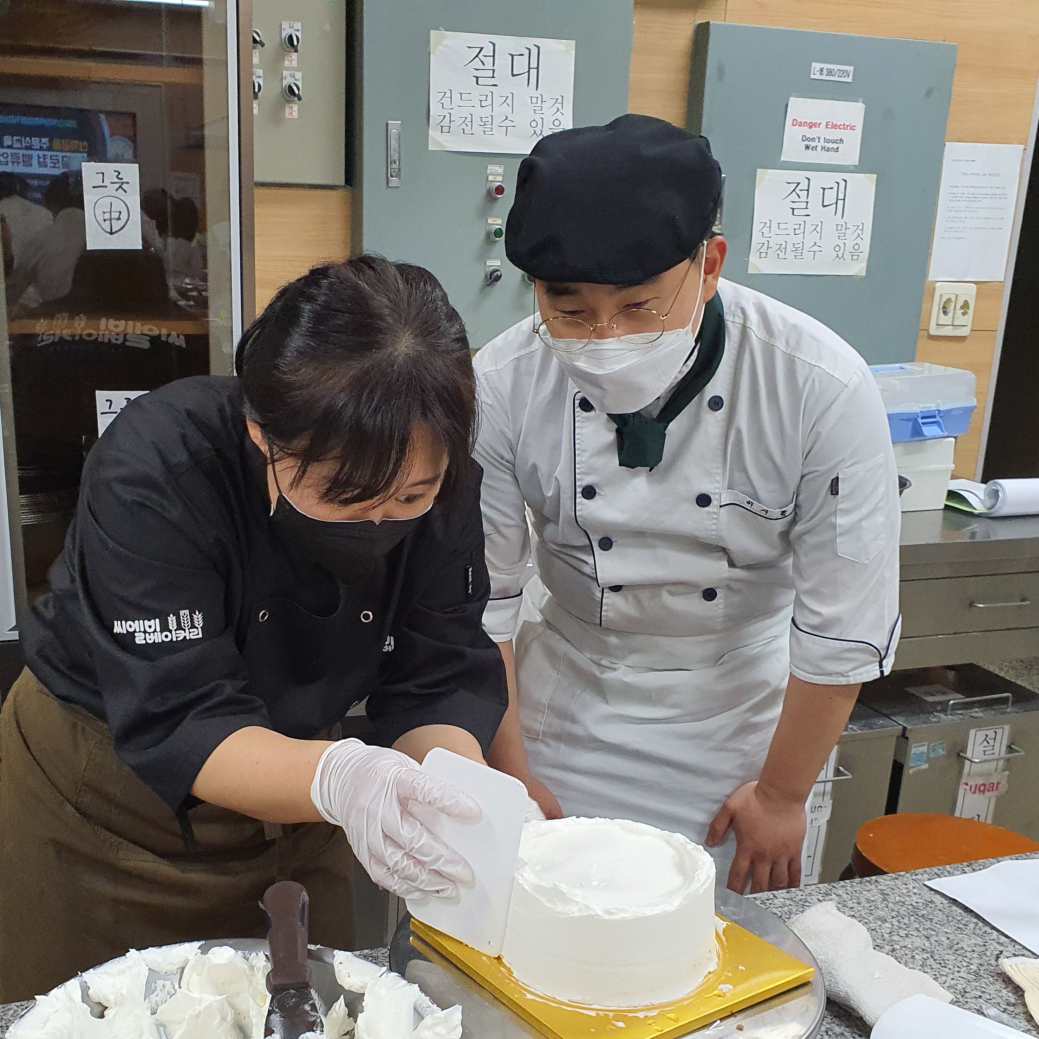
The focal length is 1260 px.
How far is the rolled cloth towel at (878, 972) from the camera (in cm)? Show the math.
Opposite edges: (818, 904), (947, 1003)
Actual size ≈ 12.7 cm
Size in the image = √((947 − 818)² + (1003 − 904)²) = 163 px
Depth = focal length × actual size ÷ size in the image = 1260 × 12.7 ÷ 163 = 98.2 cm
